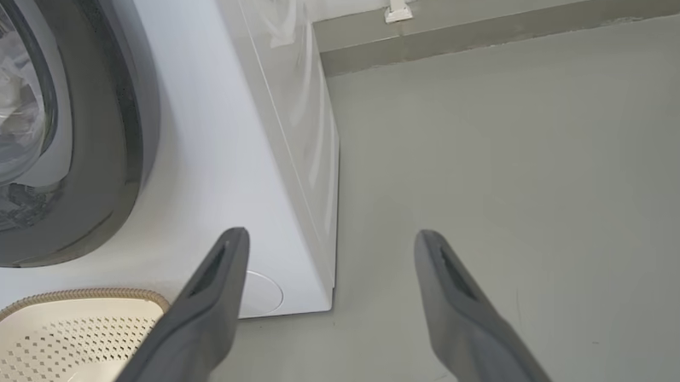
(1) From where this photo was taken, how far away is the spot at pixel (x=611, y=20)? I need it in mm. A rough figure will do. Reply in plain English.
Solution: The depth of the spot at pixel (x=611, y=20) is 982 millimetres.
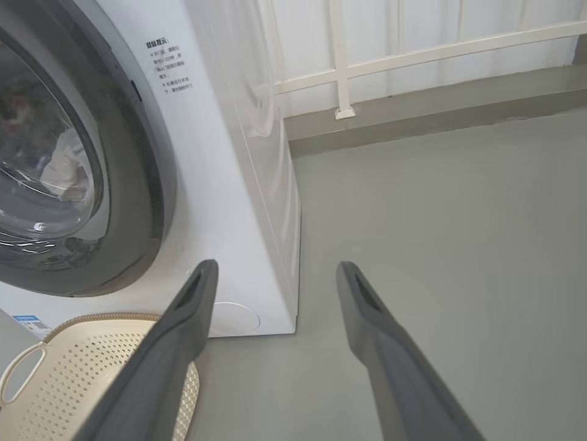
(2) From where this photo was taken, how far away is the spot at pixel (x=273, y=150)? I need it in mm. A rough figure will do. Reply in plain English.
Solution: The depth of the spot at pixel (x=273, y=150) is 509 millimetres.
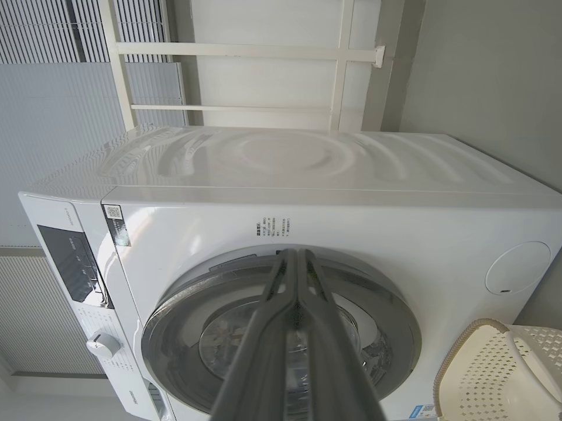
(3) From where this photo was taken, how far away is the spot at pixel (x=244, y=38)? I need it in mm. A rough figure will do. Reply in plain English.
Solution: The depth of the spot at pixel (x=244, y=38) is 1026 millimetres.
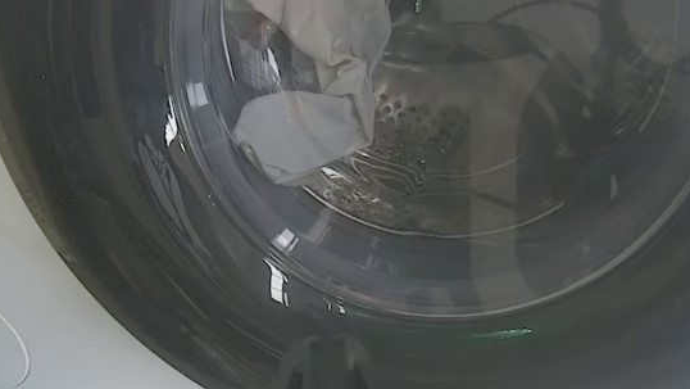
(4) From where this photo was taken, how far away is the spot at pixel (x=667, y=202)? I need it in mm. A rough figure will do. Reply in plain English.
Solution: The depth of the spot at pixel (x=667, y=202) is 319 millimetres.
